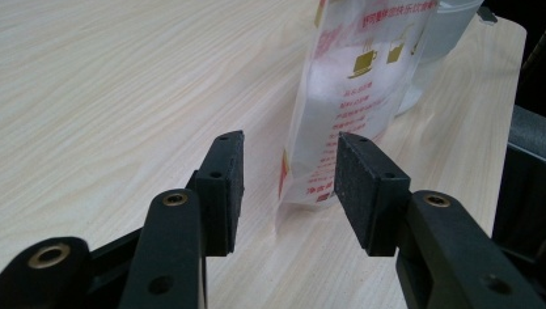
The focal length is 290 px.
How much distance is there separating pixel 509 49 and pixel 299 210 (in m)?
0.383

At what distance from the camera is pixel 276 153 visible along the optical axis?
0.228 m

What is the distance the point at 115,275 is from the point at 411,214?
71 mm

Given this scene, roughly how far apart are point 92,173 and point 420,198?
0.693 feet

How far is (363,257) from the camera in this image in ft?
0.596

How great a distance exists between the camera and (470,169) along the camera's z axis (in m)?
0.236

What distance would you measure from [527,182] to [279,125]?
0.307 meters

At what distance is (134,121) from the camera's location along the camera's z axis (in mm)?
235

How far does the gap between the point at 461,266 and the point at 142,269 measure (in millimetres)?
58

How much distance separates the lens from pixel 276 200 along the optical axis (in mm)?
201

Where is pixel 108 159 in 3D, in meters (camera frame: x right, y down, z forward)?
(-0.122, 0.003, 0.210)

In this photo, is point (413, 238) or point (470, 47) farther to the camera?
point (470, 47)

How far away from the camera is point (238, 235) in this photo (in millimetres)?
183

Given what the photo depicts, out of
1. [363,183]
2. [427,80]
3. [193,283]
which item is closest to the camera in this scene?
[193,283]

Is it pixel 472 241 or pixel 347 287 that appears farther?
pixel 347 287

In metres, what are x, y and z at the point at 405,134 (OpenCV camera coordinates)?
(0.118, -0.018, 0.254)

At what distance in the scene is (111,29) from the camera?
0.315 meters

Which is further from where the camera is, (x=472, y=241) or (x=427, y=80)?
(x=427, y=80)

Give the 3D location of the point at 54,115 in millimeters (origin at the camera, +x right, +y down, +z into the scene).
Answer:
(-179, -32, 230)

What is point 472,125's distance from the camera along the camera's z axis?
27.1 centimetres

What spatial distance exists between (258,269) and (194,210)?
4.60 inches

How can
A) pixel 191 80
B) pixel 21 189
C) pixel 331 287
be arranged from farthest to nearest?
pixel 191 80 → pixel 21 189 → pixel 331 287

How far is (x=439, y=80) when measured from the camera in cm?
31.1
